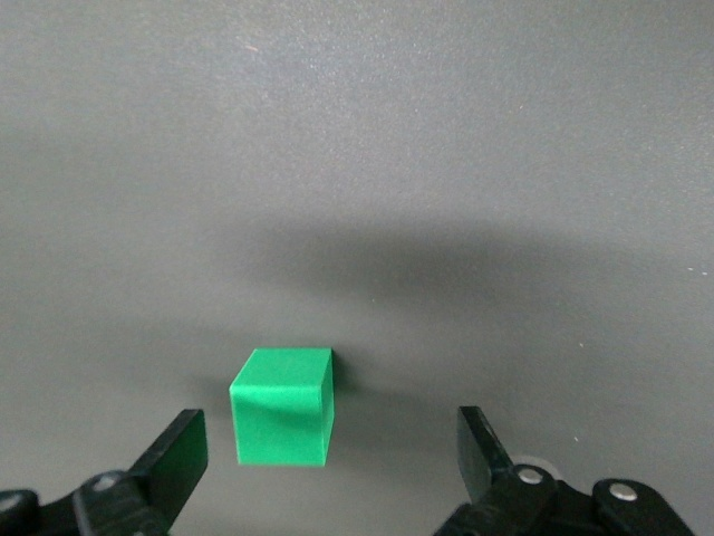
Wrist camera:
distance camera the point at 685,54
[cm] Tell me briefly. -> Relative to the camera, the point at 685,54 sits at a depth of 15.4 centimeters.
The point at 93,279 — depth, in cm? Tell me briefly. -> The distance from the camera to the point at 93,279 is 18.7 centimeters.
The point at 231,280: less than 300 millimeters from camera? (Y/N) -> Y
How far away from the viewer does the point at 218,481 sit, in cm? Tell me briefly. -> The distance between the lens and the point at 218,481 is 21.0 centimeters.
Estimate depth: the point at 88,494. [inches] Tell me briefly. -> The point at 88,494 sits 4.0 inches from the camera.
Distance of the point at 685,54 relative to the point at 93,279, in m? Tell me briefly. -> Going straight from the point at 93,279 to the point at 685,54 covers 0.249 meters.
